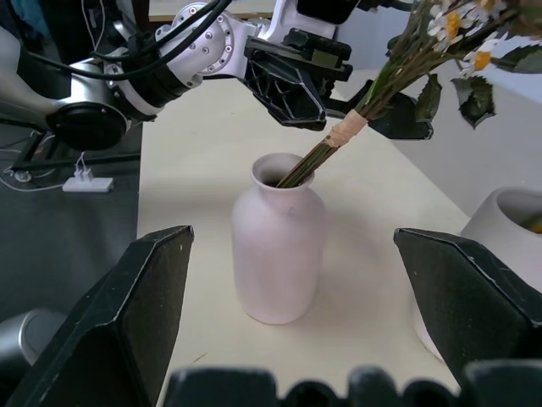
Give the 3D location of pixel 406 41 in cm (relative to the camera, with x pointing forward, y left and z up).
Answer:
(15.7, -6.6, 7.5)

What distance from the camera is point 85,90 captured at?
11.73 inches

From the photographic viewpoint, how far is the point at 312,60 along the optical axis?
207 mm

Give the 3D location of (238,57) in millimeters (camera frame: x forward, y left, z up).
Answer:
(280, 24, 121)

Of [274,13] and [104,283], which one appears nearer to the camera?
[104,283]

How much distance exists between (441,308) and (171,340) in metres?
0.066

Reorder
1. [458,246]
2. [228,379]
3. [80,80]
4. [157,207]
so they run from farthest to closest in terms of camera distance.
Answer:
[157,207] → [80,80] → [458,246] → [228,379]

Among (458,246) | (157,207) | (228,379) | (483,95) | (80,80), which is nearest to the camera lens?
(228,379)

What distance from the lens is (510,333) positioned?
6.1 cm

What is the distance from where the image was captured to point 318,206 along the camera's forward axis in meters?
0.248

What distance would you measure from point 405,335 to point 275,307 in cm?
11.6

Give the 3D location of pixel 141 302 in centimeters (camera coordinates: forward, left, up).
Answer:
(6.5, 2.4, -2.0)

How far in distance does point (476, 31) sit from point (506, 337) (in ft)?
0.424

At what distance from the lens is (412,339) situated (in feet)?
0.933

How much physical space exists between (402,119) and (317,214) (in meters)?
0.087

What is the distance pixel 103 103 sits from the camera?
30.2cm

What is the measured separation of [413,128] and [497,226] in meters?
0.081

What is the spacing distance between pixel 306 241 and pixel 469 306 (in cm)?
17.2

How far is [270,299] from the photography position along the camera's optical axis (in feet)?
0.885

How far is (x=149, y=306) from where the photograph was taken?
0.068m

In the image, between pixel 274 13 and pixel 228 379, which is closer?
pixel 228 379

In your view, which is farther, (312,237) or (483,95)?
(312,237)

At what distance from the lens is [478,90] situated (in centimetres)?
15.2
